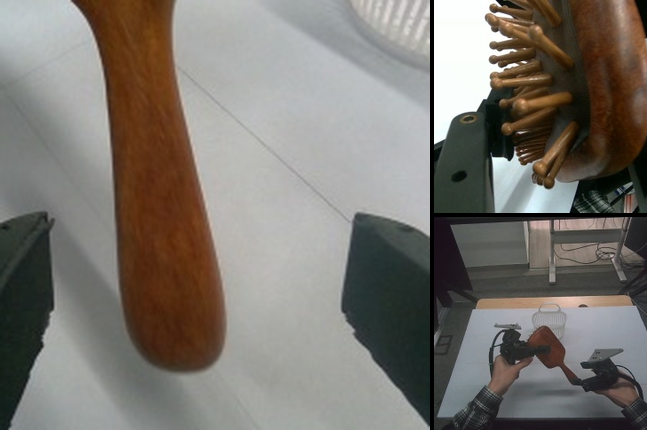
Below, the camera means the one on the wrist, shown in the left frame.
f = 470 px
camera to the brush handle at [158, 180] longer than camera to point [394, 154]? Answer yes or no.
No.

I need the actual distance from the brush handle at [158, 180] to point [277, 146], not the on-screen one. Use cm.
14.1

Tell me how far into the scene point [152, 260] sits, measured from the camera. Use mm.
124

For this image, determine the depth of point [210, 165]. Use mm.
247

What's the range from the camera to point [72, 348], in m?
0.197

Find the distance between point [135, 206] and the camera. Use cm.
12.3

